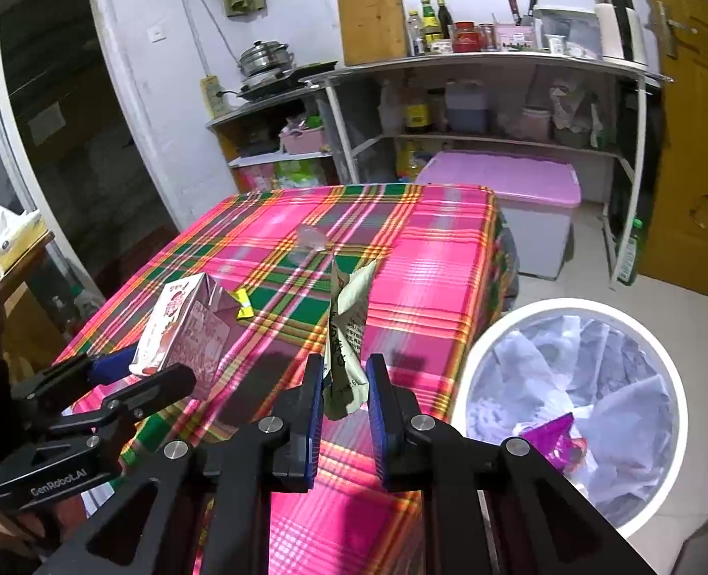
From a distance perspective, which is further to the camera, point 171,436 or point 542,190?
point 542,190

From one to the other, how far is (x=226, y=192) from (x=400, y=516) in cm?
163.0

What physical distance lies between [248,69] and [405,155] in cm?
94.7

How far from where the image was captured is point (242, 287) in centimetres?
38.0

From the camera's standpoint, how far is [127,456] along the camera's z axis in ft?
0.68

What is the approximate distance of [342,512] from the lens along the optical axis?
0.524ft

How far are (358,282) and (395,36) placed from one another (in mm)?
1340

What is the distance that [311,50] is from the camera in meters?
1.24

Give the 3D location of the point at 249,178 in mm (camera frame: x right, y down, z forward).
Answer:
(-545, -573, 1492)

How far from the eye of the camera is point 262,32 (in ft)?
4.12

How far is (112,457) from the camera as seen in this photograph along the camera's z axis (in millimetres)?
85

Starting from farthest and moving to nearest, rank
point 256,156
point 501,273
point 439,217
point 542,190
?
point 256,156
point 542,190
point 501,273
point 439,217

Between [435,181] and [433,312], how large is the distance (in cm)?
76.4

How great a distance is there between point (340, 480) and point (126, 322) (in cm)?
40.9

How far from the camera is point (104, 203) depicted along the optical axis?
2.36 m

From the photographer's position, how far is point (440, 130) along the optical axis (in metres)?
1.13

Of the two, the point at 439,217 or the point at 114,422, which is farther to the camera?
the point at 439,217

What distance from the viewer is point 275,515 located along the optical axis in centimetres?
16.3

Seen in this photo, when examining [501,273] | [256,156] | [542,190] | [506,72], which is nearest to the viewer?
[501,273]

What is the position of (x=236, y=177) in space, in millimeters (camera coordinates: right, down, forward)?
(-617, -584, 1496)

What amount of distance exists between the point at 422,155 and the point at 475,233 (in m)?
1.06

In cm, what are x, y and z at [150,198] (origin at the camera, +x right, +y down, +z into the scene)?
(-223.4, -98.9, 280.0)

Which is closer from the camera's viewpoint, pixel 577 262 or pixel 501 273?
pixel 501 273
